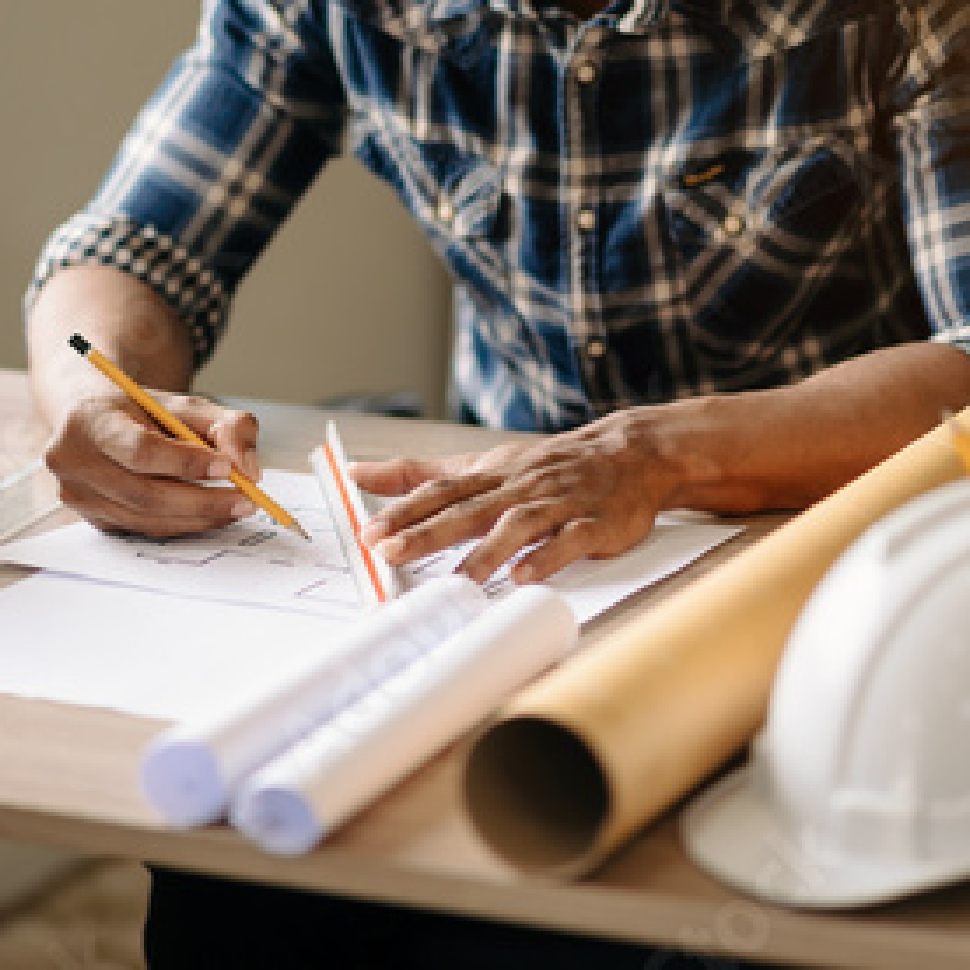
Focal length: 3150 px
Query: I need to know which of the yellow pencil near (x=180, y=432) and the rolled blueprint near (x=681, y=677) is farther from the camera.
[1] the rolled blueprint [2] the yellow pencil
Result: 2
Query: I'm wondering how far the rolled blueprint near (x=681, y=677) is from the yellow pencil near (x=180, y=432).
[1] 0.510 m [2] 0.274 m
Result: 1
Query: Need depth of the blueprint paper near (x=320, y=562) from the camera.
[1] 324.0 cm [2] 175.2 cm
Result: 2
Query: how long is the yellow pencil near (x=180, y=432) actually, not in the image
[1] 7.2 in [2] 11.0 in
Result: 1
